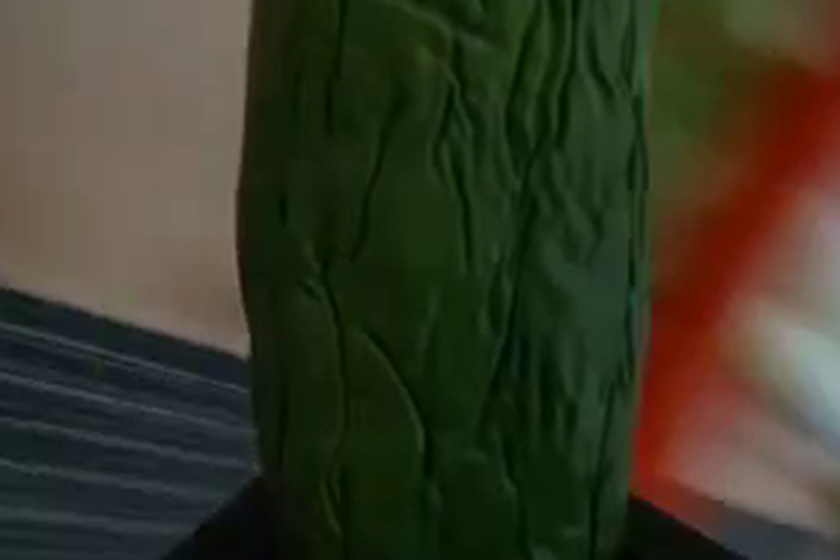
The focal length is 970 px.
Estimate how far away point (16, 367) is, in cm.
14.6
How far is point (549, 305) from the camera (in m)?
0.074
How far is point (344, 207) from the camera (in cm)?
7.3
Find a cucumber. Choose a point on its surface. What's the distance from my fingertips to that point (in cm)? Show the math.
Where the fingertips would meet: at (439, 523), depth ~ 11.0 cm
Cucumber: at (454, 347), depth ~ 7.4 cm
Forward = object depth - fingertip depth = 7.4 - 11.0 = -3.6 cm
Right of the fingertips ~ -0.2 cm
Down from the fingertips ~ -2.0 cm
Straight-line distance = sqrt(forward**2 + right**2 + down**2) = sqrt((-3.6)**2 + (-0.2)**2 + (-2.0)**2) = 4.1 cm
